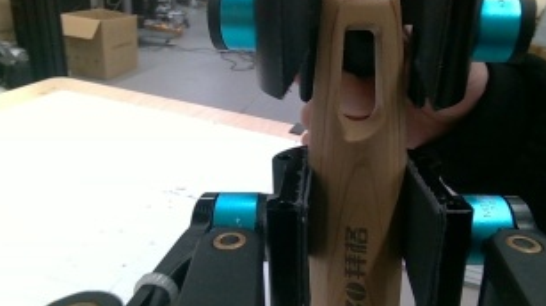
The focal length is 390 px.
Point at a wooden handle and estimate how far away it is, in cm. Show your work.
Pixel: (358, 148)
Opposite edges: (315, 183), (401, 183)
Size in the image = 401 − 315 = 86 px
Real size ≈ 1.9 cm
Depth = focal length × real size / size in the image = 390 × 1.9 / 86 = 8.6 cm
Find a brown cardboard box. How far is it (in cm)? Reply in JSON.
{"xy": [98, 29], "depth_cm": 234.6}
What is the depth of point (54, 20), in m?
1.219
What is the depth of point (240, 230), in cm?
7.2
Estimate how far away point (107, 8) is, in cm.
341.4
